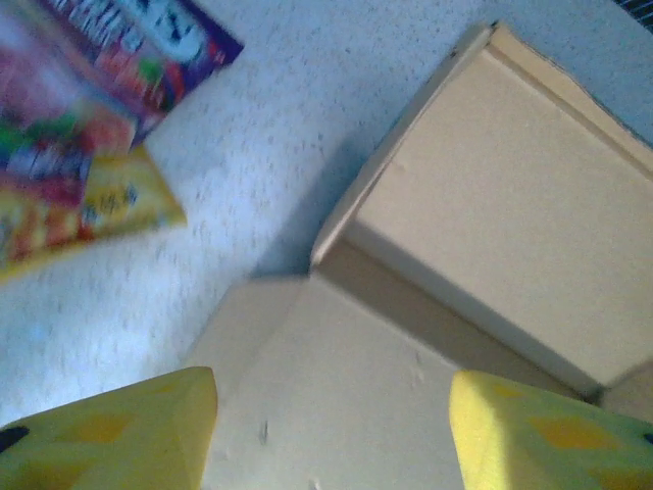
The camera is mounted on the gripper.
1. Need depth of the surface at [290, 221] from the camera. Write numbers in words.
Twenty-nine centimetres
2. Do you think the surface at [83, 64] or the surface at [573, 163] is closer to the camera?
The surface at [83, 64]
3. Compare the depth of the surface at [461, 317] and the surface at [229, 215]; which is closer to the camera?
The surface at [229, 215]
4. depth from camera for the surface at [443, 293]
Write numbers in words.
Thirty-one centimetres
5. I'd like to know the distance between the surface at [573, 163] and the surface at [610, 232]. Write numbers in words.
Six centimetres
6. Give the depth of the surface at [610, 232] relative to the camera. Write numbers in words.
Twenty-seven centimetres
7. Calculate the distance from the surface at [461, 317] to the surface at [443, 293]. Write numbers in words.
Three centimetres
